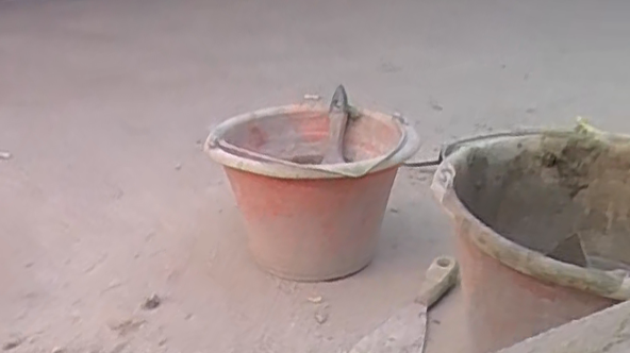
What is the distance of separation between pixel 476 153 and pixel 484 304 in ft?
0.584

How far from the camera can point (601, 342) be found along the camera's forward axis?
0.786ft

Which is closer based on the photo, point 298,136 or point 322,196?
point 322,196

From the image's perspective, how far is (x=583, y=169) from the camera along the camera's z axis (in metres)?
0.698

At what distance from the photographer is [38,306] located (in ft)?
2.503

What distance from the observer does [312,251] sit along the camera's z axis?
75.2 cm

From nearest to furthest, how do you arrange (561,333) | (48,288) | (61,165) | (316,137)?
(561,333)
(48,288)
(316,137)
(61,165)

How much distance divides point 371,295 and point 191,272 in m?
0.220

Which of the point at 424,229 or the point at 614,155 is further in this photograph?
the point at 424,229

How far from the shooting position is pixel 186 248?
865mm

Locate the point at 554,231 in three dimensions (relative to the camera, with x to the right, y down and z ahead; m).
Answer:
(0.257, 0.059, 0.719)

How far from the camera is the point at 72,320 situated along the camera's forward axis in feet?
2.434

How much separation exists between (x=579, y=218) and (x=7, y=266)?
68.2cm

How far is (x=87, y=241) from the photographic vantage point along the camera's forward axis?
89.7 cm

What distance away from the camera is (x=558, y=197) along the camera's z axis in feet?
2.330

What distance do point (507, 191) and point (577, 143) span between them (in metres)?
0.090

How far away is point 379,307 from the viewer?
28.73 inches

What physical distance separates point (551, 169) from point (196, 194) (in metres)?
0.554

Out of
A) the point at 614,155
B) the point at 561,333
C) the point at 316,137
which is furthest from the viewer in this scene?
the point at 316,137

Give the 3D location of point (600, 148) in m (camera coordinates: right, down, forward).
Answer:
(0.297, -0.029, 0.696)

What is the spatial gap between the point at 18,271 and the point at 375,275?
442mm

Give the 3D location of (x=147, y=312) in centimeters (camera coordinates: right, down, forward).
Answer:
(-18.4, 14.9, 73.6)

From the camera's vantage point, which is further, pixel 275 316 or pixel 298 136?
pixel 298 136
